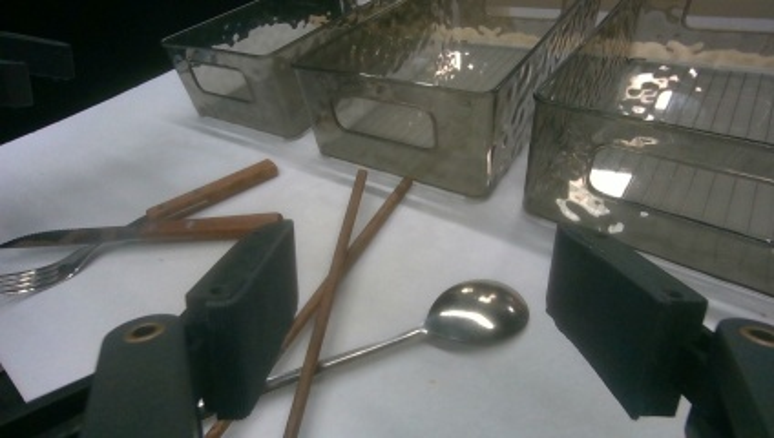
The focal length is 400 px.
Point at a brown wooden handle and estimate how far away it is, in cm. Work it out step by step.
Location: (209, 196)
Edge pixels: (150, 219), (276, 166)
Size in pixels = √((276 − 150)² + (219 − 166)²) = 137 px
Actual size ≈ 9.7 cm
Distance = focal length × actual size ÷ size in pixels = 400 × 9.7 ÷ 137 = 28.3 cm
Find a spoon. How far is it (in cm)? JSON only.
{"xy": [479, 312], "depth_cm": 19.7}
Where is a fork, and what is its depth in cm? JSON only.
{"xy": [33, 280], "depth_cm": 26.2}
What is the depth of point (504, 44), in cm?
44.6
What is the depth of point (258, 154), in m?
0.346
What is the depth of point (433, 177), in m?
0.272
